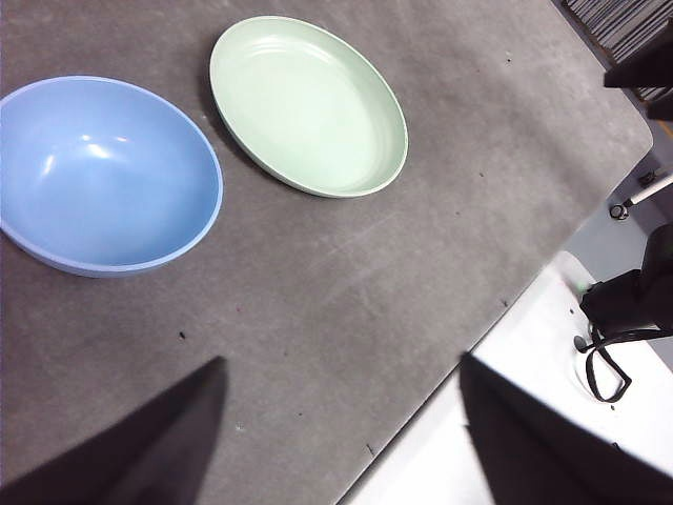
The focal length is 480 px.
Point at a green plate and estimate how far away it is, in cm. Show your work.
Pixel: (308, 102)
Edge pixels: (218, 40), (397, 175)
Size in the image = √((397 − 218)² + (175 − 40)²) = 224 px
Actual size ≈ 20.0 cm
Depth = focal length × actual size ÷ size in the image = 480 × 20.0 ÷ 224 = 42.9 cm
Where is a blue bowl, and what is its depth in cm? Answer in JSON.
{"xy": [104, 174], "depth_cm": 33.4}
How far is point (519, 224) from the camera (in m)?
0.56
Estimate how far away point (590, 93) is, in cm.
81.1
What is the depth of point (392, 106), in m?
0.51
